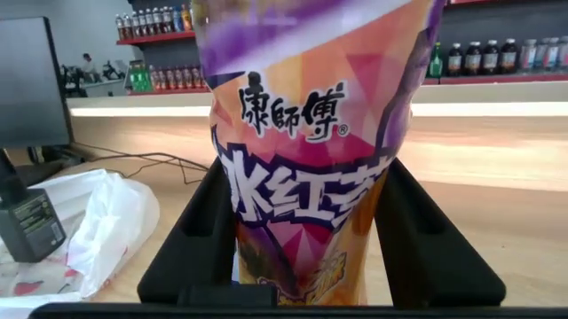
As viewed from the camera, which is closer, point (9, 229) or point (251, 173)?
point (251, 173)

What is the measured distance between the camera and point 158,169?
2.349 ft

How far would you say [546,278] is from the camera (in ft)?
1.126

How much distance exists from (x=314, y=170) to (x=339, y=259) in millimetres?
40

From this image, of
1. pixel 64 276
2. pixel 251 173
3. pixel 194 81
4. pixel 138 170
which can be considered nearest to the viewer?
pixel 251 173

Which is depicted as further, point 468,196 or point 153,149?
point 153,149

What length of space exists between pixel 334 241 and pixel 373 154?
0.105 ft

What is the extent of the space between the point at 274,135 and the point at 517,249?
464 millimetres

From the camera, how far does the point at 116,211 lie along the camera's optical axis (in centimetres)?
40.6

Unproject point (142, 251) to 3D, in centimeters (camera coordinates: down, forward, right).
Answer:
(14.7, 45.9, -22.7)

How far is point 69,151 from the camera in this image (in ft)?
2.591

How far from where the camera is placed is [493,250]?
393 mm

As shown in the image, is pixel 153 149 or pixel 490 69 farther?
pixel 490 69

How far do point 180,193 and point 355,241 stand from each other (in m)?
0.587

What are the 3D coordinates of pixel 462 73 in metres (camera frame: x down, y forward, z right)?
(-0.495, 1.653, 1.031)

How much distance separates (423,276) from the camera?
7.1cm

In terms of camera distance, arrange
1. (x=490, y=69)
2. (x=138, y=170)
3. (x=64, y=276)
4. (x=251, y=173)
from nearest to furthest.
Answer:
(x=251, y=173) < (x=64, y=276) < (x=138, y=170) < (x=490, y=69)

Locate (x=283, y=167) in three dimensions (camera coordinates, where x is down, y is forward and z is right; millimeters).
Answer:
(2, 77, 0)

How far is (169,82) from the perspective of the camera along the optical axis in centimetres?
234.8

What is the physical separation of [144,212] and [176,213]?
0.111 m

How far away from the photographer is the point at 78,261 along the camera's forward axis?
409 millimetres

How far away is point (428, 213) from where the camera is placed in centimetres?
8.8

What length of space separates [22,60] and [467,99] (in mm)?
886
